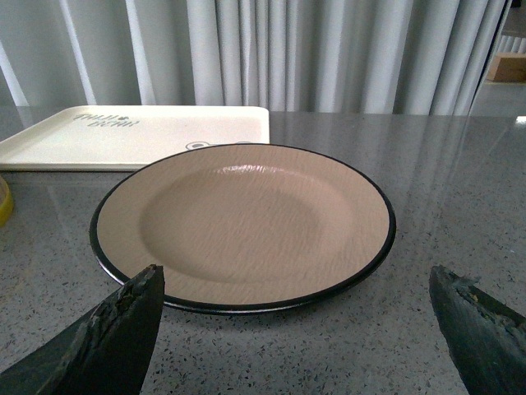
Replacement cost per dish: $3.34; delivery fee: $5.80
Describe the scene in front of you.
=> An empty beige-pink plate with a dark rim sits on a grey speckled surface, between the dark tips of your gripper. Behind it lies a cream-coloured rectangular item with writing on it, and part of something yellow shows at the left edge. Pale, curtain-like vertical folds fill the background.
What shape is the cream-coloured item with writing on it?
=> It is rectangular with rounded corners.
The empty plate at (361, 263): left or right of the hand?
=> right
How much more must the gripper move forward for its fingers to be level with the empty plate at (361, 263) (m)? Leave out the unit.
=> 0.075
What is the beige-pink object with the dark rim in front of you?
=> An empty plate
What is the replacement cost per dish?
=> The replacement cost is $3.34 per dish.
